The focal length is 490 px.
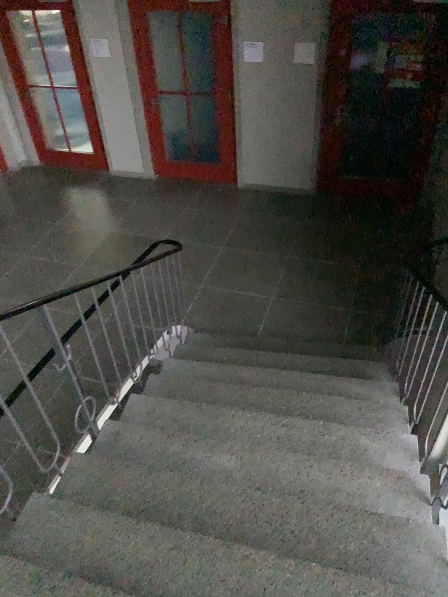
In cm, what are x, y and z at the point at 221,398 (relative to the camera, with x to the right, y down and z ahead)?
(-1, 66, 304)

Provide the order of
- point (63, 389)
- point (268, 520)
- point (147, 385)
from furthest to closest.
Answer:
point (147, 385) → point (63, 389) → point (268, 520)

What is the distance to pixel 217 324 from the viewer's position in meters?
4.37

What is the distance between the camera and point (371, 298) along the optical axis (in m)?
4.66

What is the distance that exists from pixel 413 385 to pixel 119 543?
2.04 meters

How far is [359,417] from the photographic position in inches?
113

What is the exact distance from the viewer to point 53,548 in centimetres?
177

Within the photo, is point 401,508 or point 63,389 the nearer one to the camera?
point 401,508

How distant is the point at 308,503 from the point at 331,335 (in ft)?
7.41

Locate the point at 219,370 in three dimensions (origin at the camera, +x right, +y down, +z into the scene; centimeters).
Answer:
(-3, 55, 348)

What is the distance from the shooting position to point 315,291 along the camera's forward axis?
15.7ft

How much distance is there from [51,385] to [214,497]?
1434mm

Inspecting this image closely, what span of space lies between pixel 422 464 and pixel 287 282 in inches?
108

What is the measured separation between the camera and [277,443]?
2564mm

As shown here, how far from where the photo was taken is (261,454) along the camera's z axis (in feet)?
8.03

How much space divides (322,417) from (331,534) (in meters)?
0.95

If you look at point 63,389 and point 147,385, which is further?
point 147,385

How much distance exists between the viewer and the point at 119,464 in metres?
2.29

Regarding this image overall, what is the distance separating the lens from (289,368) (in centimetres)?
358

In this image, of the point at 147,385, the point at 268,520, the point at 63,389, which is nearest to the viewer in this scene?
the point at 268,520

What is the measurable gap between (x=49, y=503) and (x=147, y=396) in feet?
3.60

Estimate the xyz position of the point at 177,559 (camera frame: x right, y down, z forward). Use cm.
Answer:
(-16, 95, 176)

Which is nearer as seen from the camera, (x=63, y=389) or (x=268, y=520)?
(x=268, y=520)
